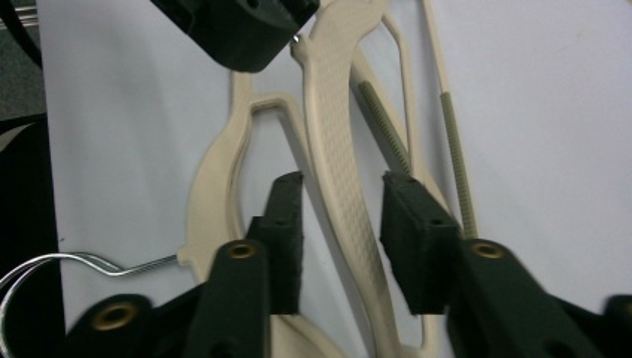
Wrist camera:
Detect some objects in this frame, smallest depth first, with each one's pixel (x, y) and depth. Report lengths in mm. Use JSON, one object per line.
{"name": "beige plastic frame", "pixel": [367, 255], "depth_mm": 103}
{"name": "metal wire hook", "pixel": [24, 270], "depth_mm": 138}

